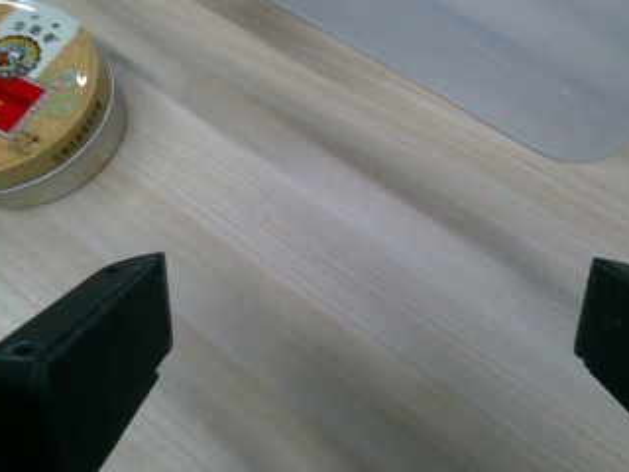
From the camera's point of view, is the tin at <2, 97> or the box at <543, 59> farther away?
It's the box.
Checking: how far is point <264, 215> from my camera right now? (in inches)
The depth is 5.8 in.
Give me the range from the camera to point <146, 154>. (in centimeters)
Roughly 15.5 cm from the viewpoint.
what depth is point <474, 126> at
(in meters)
I'd say 0.159 m.
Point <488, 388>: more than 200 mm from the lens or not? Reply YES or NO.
NO
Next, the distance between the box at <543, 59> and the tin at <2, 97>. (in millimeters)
Approximately 196 mm.
